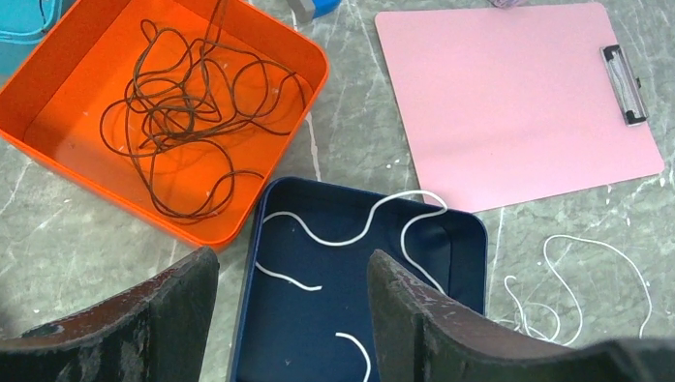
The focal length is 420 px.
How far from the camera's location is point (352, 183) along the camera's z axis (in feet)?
1.258

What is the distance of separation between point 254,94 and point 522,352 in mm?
346

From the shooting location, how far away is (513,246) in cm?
41.8

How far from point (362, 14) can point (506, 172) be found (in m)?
0.215

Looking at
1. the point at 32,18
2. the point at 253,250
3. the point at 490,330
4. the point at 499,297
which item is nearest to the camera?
the point at 490,330

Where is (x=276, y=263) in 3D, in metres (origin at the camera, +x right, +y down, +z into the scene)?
(-0.051, 0.060, 0.344)

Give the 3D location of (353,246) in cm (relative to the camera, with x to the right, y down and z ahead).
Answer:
(1.4, 4.8, 36.7)

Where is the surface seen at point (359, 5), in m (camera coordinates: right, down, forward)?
(0.022, -0.188, 0.431)

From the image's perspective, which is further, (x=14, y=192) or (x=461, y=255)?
(x=461, y=255)

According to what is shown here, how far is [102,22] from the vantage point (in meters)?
0.332

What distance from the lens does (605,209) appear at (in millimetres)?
463

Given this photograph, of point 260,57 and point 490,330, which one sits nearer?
point 490,330

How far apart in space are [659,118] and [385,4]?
355 mm

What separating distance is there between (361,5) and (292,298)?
0.298 metres

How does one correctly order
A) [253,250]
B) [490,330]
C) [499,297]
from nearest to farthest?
[490,330] → [253,250] → [499,297]

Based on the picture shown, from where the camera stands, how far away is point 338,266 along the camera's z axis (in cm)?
35.9

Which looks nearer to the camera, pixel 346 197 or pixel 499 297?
pixel 346 197

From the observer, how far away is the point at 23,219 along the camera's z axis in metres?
0.296

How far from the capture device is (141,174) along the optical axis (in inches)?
12.83

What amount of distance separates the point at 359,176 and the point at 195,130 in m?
0.151

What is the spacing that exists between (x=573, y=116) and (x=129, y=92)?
45.5 centimetres

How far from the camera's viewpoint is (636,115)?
50.1cm

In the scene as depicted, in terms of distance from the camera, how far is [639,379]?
3.4cm
